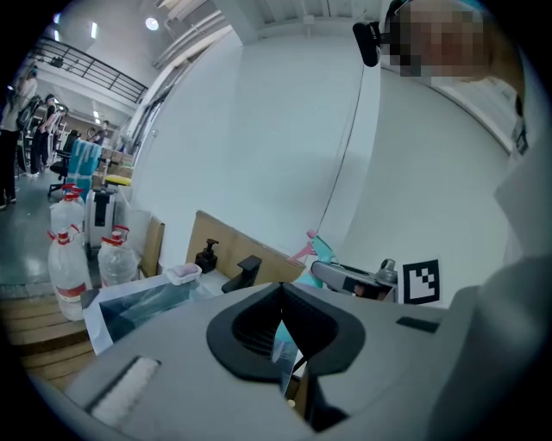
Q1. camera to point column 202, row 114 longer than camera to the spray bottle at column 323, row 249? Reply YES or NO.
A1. YES

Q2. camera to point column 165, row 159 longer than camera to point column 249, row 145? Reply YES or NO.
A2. YES

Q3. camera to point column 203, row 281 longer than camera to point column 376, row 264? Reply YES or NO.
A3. NO

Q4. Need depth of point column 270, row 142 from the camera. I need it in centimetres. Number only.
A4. 53.9

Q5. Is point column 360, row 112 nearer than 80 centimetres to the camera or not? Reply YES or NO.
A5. YES

